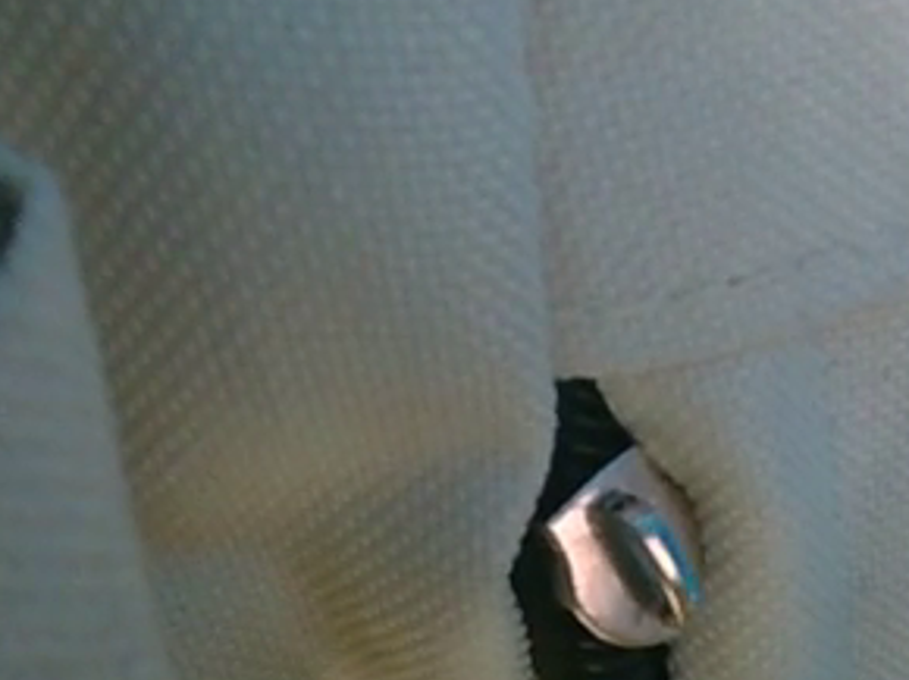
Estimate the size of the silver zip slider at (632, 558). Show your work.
True span: about 1.1 cm
Endpoints: (571, 613), (688, 509)
Span in pixels = sqrt((688 - 571)^2 + (613 - 509)^2) = 157 px
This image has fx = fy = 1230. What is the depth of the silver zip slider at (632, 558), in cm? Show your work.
Distance from the camera = focal length * true span / span in pixels = 1230 * 1.1 / 157 = 8.6 cm
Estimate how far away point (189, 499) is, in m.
0.067
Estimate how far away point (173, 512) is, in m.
0.068
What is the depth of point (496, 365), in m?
0.069
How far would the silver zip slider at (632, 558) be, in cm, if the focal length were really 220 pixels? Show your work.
Distance from the camera = focal length * true span / span in pixels = 220 * 1.1 / 157 = 1.5 cm
